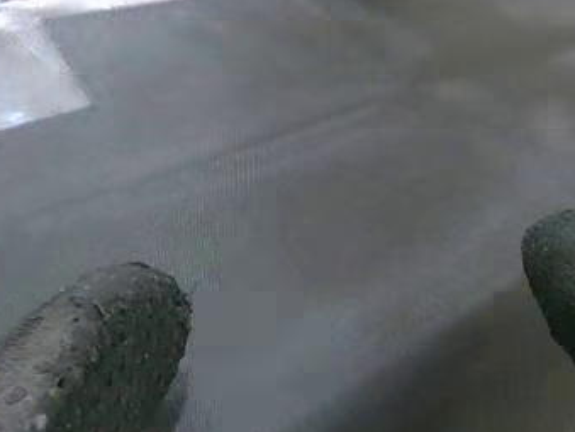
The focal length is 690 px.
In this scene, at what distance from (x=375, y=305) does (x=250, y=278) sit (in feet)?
0.087

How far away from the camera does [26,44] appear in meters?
0.193

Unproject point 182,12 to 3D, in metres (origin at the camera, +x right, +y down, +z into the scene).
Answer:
(-0.032, -0.063, 0.215)

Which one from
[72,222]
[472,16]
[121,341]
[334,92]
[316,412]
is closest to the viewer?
[121,341]

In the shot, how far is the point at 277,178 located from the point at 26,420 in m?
0.106

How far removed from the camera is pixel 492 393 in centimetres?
14.6

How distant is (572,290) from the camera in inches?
3.40

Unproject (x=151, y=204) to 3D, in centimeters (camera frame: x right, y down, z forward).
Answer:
(-3.0, -0.3, 15.4)

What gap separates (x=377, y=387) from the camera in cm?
13.0

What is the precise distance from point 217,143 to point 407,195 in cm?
4.9

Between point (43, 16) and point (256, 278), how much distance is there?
0.114 meters

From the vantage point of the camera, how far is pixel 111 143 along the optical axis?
16.7 centimetres

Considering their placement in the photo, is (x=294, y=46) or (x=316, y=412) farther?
(x=294, y=46)

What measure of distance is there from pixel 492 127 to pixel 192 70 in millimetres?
86

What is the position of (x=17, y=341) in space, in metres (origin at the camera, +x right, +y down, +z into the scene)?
(-0.029, 0.014, 0.077)

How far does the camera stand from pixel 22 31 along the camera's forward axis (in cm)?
19.7

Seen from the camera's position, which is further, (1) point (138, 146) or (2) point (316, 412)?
(1) point (138, 146)

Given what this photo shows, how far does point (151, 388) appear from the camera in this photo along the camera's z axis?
0.092 metres

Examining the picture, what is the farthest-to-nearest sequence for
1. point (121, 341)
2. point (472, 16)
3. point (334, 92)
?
point (472, 16) → point (334, 92) → point (121, 341)

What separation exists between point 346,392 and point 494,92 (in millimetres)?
116

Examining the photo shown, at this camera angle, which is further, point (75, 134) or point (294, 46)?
point (294, 46)

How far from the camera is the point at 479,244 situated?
15.7 centimetres

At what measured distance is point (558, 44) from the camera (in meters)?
0.230
